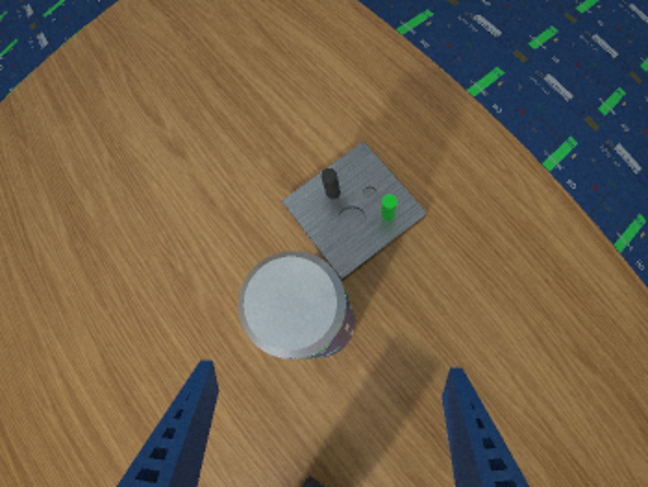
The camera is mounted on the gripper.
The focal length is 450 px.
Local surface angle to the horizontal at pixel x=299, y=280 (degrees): 0°
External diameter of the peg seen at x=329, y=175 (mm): 12 millimetres
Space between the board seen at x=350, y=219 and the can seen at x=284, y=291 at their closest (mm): 10 millimetres
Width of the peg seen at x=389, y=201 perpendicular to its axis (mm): 11 millimetres
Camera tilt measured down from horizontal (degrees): 75°
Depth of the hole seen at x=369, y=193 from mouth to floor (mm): 3 millimetres
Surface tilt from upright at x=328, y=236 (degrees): 89°
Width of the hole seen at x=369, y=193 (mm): 11 millimetres
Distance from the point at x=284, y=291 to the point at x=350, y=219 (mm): 147 millimetres
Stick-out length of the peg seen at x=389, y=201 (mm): 31 millimetres
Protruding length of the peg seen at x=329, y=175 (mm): 34 millimetres
